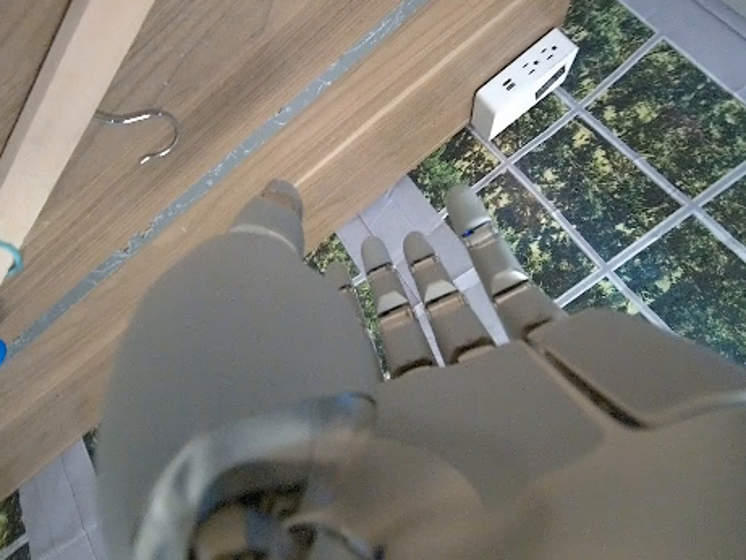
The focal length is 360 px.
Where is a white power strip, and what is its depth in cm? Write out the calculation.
Position in the image: (534, 73)
Opposite edges: (508, 66), (536, 102)
Apparent size = sqrt((536 - 508)**2 + (102 - 66)**2) = 46 px
True size ~ 6.8 cm
Distance = focal length * true size / apparent size = 360 * 6.8 / 46 = 53.2 cm
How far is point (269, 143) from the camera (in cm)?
36.1
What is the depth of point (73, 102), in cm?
23.1
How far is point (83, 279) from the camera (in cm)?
35.4
